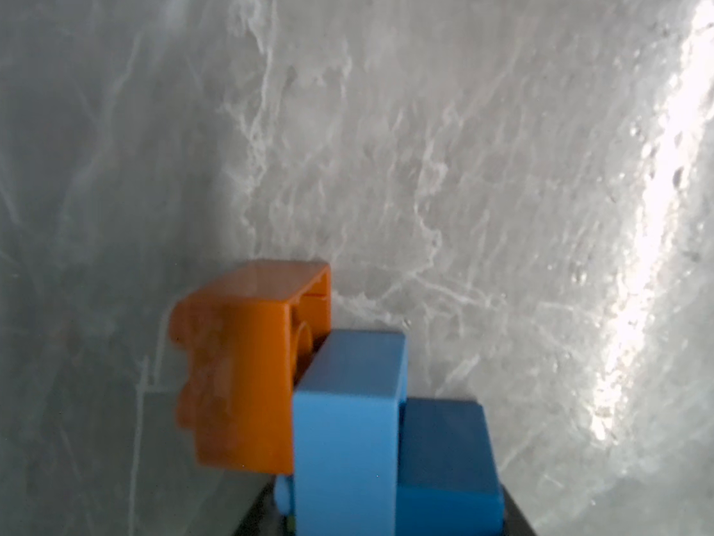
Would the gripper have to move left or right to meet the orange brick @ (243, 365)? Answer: left
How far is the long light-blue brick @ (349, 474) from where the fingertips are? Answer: 0.027 m
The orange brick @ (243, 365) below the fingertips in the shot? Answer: no
